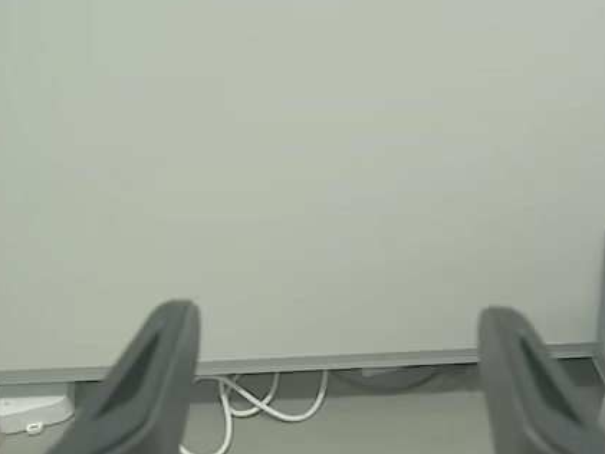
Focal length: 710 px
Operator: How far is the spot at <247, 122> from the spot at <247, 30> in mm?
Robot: 86 millimeters.
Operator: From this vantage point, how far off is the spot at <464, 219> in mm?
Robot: 716 millimeters.
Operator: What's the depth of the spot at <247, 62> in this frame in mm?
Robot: 666 millimeters.
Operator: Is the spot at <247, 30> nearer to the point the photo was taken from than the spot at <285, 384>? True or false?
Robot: True.
